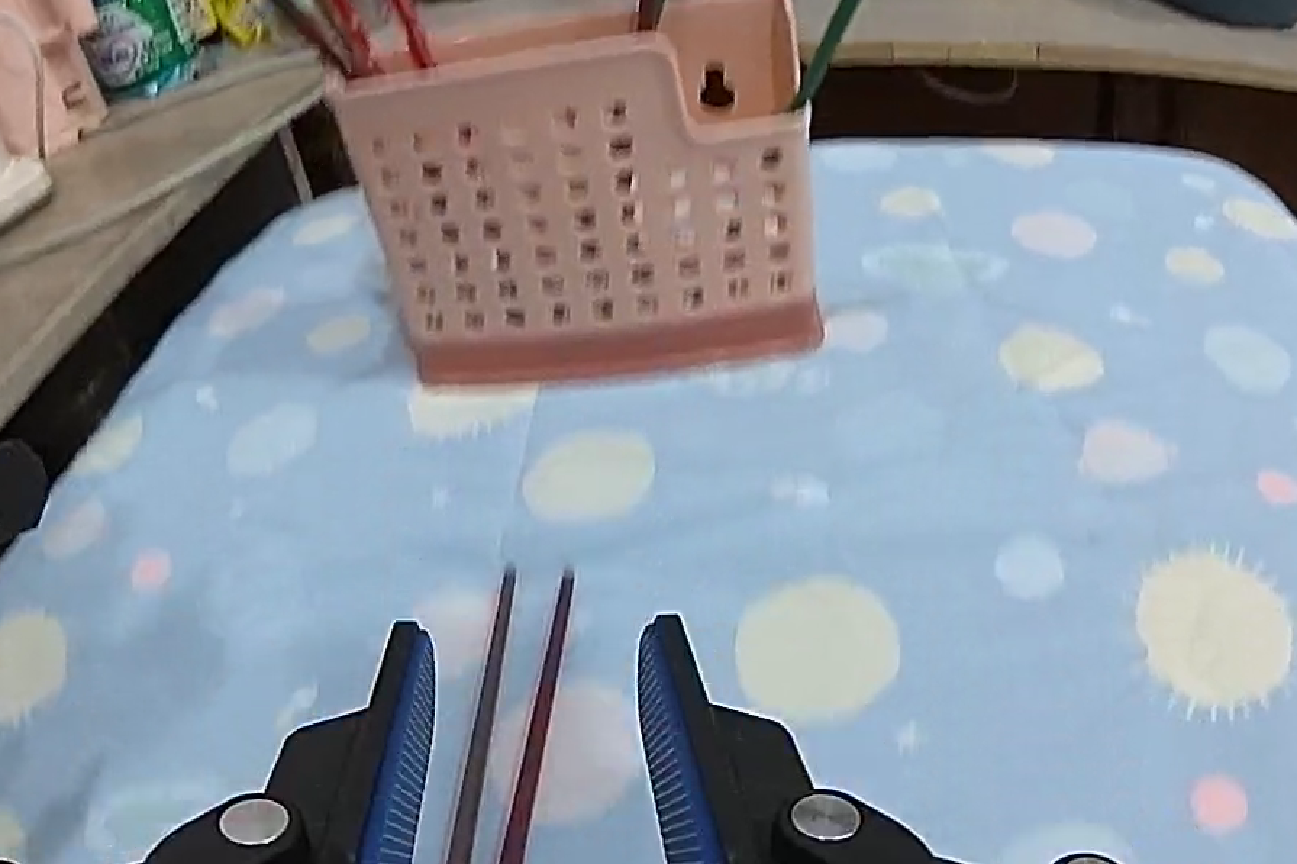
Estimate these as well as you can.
the basket seen at column 589, row 197, width
A) 4cm B) 18cm C) 35cm D) 9cm
B)

i need the depth for the basket seen at column 589, row 197
A) 146cm B) 16cm C) 70cm D) 34cm
D)

